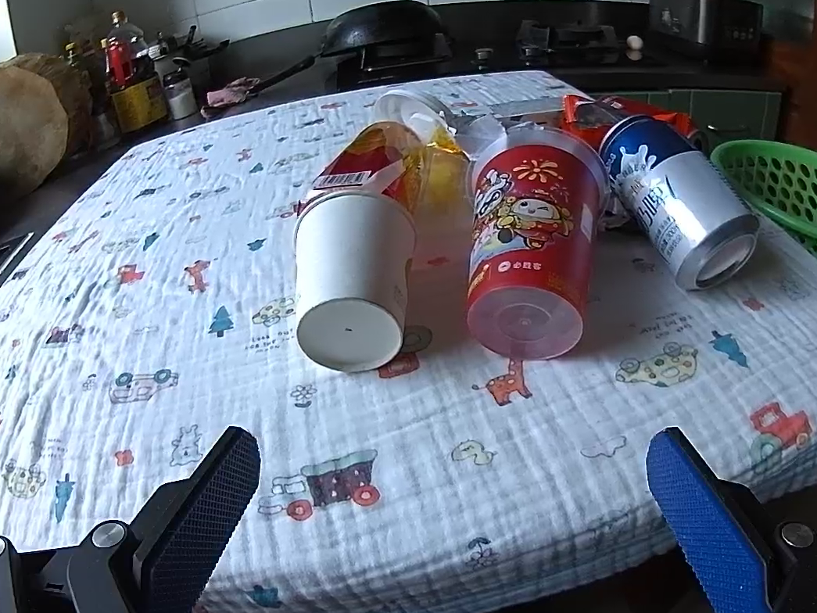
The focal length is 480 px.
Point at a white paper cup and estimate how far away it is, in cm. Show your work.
Pixel: (352, 281)
Opposite edges: (296, 282), (406, 282)
Span in the image = 406 - 296 = 110 px
Actual span ≈ 5.5 cm
Distance from the camera = focal length · actual span / span in the image = 480 · 5.5 / 110 = 24.0 cm
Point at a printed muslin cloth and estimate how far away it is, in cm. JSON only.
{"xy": [372, 496], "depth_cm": 19.0}
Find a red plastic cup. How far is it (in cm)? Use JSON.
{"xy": [532, 245], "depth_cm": 22.2}
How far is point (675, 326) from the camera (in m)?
0.257
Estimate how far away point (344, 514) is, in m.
0.184
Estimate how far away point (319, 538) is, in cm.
17.5
